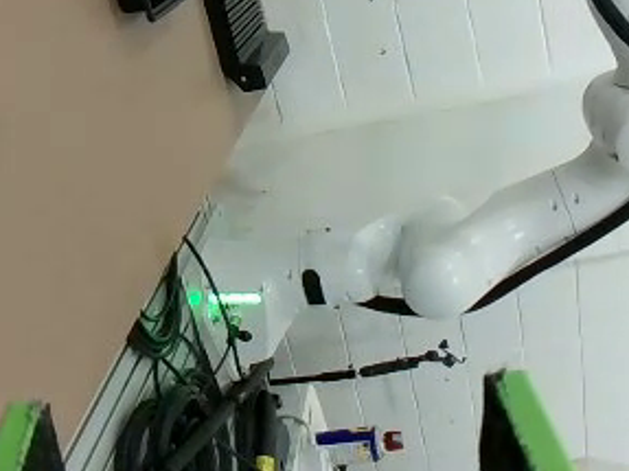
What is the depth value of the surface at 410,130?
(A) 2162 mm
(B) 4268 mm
A

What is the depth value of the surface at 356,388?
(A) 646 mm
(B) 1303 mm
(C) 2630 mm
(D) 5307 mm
C

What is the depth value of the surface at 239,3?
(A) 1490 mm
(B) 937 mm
B

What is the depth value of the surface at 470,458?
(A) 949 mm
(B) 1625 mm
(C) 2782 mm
C

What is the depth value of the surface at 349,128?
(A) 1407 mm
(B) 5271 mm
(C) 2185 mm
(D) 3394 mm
C

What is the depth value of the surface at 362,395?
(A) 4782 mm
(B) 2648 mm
B

